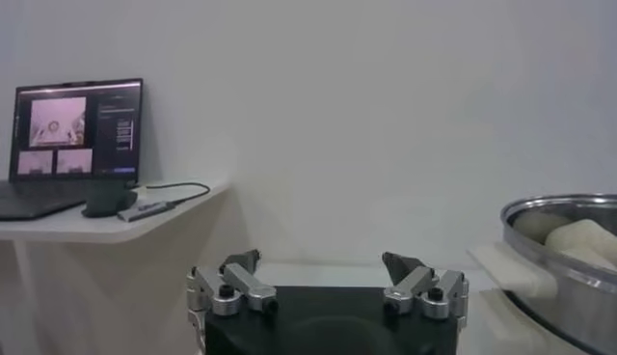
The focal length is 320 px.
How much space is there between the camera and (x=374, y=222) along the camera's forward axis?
70.8cm

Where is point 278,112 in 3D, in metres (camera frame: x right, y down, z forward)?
(-0.072, -0.149, 0.714)

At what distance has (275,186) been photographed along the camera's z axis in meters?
0.739

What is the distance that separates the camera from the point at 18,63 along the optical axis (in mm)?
821

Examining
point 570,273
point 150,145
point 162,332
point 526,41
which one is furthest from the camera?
point 162,332

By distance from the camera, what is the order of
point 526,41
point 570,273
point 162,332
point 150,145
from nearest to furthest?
point 570,273 → point 526,41 → point 150,145 → point 162,332

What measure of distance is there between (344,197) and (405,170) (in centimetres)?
14.4

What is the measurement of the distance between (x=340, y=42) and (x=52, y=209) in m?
0.620

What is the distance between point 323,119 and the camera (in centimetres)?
69.8

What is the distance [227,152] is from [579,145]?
739mm

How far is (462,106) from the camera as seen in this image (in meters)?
0.646

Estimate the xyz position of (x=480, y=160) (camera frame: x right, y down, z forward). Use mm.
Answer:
(353, -38, 653)

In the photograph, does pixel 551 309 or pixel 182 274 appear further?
pixel 182 274

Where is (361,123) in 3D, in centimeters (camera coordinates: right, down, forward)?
(11.0, -11.8, 68.5)

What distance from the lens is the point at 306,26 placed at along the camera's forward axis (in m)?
0.678

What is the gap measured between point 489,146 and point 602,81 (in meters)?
0.227

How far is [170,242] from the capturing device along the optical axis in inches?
32.00

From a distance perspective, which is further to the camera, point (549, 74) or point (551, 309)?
point (549, 74)

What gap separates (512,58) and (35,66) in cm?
112.9

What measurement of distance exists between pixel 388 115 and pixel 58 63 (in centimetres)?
83.3

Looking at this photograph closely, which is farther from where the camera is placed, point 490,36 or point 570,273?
point 490,36

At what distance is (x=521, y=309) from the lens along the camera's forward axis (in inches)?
12.29

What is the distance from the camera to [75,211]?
21.18 inches
